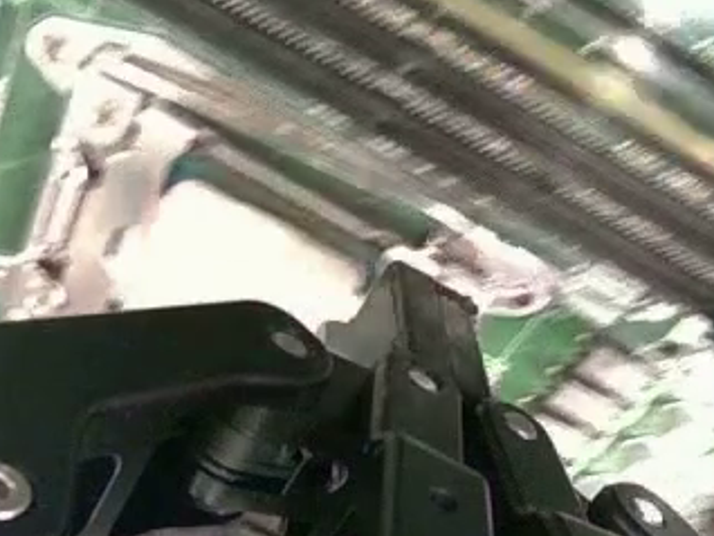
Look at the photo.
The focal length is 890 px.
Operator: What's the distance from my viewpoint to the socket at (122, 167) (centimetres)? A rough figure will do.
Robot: 16
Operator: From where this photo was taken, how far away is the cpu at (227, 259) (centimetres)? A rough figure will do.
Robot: 17
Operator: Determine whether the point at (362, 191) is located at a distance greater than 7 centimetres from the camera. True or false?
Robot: True
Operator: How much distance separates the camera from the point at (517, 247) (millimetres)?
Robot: 166
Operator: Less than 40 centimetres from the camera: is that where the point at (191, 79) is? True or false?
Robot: True
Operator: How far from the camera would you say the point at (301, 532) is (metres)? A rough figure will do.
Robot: 0.11
